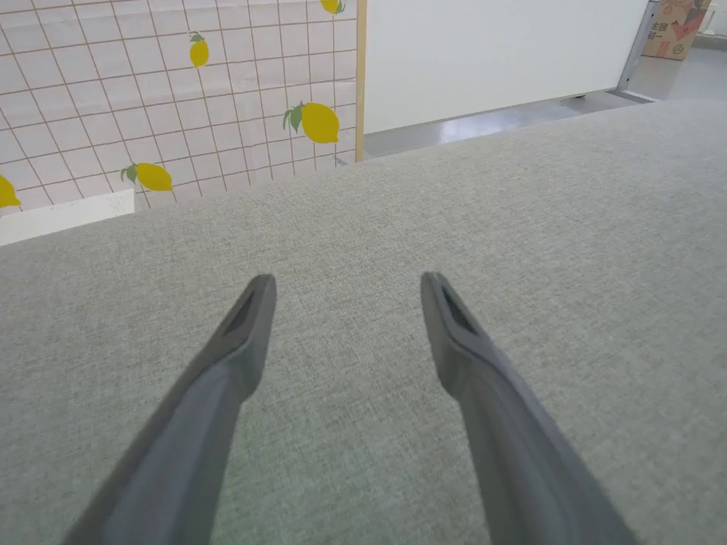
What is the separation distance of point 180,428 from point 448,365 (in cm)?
5.6

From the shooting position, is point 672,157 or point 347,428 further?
point 672,157

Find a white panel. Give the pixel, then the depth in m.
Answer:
(494, 53), 1.054 m

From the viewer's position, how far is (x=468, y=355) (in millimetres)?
81

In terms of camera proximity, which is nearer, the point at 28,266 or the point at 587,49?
the point at 28,266

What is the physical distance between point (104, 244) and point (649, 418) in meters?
0.25

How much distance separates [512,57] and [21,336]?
129.9cm

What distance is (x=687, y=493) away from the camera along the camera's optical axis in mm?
105

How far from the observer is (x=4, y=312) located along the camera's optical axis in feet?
0.48

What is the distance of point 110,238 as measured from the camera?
19.7cm

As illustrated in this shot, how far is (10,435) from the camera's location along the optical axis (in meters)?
0.11

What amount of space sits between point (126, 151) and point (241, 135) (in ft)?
0.68

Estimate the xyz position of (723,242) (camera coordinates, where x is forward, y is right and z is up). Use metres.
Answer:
(0.196, 0.186, 0.015)

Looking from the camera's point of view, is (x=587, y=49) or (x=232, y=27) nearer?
(x=232, y=27)

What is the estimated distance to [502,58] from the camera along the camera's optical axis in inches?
42.42

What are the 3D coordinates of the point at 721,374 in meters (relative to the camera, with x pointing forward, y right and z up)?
(0.135, 0.126, -0.036)

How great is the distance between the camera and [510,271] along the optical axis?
0.17m

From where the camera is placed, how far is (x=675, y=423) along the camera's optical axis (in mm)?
120
